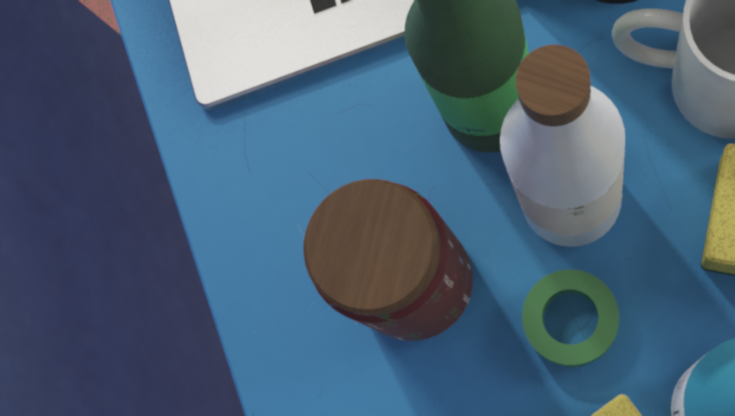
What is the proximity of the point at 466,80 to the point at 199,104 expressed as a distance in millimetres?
234

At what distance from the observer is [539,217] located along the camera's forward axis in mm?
595

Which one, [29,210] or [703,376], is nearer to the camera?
[703,376]

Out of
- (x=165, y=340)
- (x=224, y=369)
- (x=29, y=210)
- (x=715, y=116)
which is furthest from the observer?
(x=224, y=369)

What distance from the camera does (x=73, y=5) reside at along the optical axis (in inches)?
46.51

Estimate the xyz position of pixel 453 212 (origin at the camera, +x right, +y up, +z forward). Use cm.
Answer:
(5.3, -0.3, 68.0)

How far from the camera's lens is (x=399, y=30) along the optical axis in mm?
699

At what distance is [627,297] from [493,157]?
11.8cm

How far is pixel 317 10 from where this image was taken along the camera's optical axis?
28.05 inches

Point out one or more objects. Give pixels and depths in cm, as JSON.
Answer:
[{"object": "mug", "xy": [692, 70], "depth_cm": 58.4}, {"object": "jar", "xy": [387, 260], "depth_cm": 54.5}]

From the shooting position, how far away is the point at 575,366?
64.0cm

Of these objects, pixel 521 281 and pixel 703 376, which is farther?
pixel 521 281

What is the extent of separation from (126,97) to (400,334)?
705 millimetres

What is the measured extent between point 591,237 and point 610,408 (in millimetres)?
100

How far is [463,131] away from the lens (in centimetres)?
64.4

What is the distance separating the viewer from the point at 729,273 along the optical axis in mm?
633

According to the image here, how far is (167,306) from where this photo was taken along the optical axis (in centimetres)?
109.0

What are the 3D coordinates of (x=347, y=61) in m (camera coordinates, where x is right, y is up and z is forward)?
(-0.013, 0.095, 0.715)
